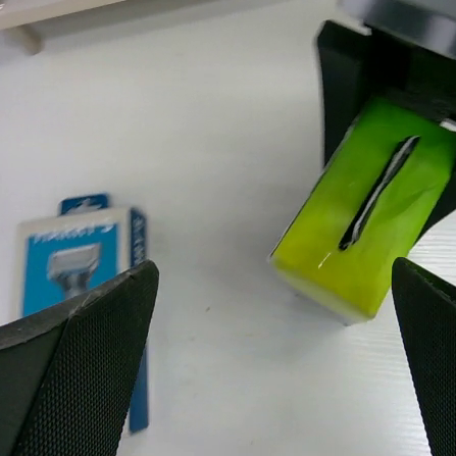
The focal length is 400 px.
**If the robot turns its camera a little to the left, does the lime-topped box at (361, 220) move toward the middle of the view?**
no

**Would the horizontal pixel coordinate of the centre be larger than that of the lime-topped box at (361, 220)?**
no

